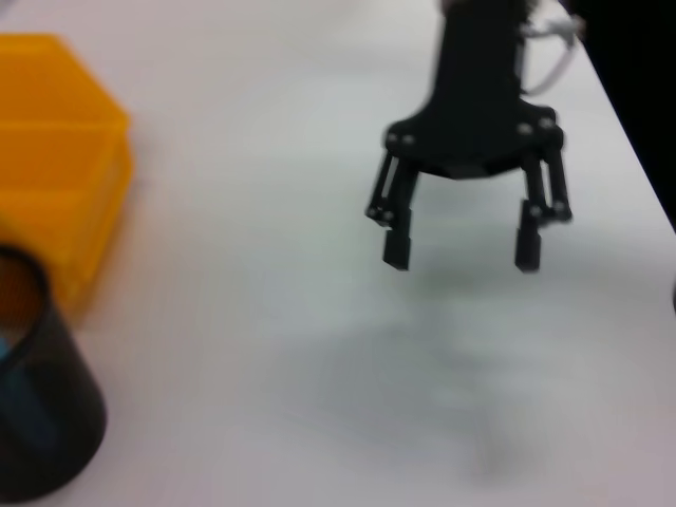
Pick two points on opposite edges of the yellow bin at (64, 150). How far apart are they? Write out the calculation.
Actual size ≈ 16.6 cm
Opposite edges: (66, 47), (66, 304)
Size in pixels = 304 − 47 = 257 px
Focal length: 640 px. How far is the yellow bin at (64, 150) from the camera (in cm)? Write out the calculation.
Depth = focal length × actual size ÷ size in pixels = 640 × 16.6 ÷ 257 = 41.3 cm
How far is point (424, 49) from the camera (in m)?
0.638
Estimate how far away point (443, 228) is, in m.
0.457
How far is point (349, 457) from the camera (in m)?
0.336
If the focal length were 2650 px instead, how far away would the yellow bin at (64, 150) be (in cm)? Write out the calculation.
Depth = focal length × actual size ÷ size in pixels = 2650 × 16.6 ÷ 257 = 171.2 cm
